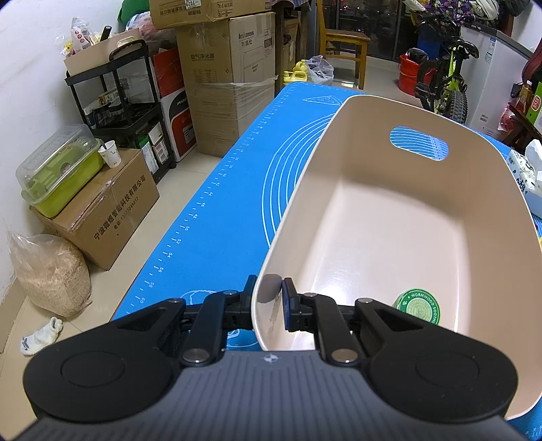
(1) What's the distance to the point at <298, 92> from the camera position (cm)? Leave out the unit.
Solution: 52.6
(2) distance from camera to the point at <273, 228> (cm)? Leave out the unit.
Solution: 27.5
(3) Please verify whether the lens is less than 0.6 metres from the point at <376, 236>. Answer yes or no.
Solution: yes
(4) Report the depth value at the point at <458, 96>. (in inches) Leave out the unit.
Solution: 21.4
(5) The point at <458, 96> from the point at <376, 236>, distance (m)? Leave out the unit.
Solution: 0.661
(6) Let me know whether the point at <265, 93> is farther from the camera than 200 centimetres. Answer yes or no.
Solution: no
